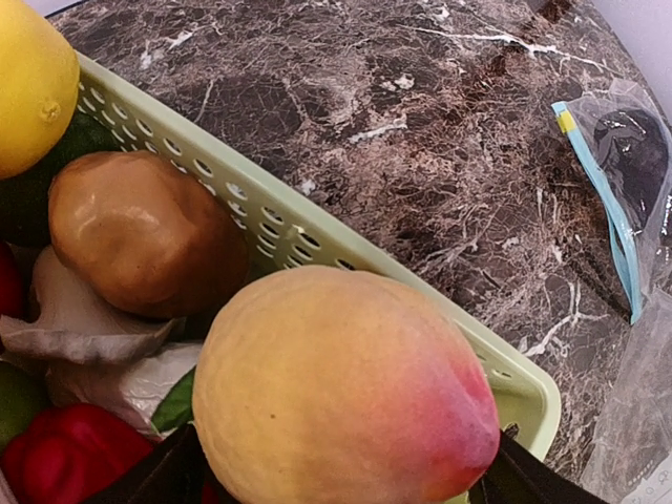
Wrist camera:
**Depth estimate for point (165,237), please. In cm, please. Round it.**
About 10 centimeters

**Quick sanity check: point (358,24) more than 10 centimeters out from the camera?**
Yes

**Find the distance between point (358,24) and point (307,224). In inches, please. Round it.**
About 8 inches

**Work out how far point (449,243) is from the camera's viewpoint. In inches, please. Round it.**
About 8 inches

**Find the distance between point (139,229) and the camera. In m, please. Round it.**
About 0.09 meters

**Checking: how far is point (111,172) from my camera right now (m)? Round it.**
About 0.09 meters

